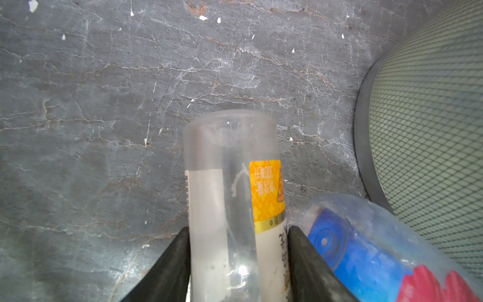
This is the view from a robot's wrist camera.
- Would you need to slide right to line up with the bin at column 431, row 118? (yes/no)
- yes
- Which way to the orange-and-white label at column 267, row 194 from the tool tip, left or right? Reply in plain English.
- To reach the orange-and-white label at column 267, row 194, the hand has to go right.
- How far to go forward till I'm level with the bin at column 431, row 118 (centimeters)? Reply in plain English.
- The gripper's remaining advance to be level with the bin at column 431, row 118 is 3.5 centimeters.
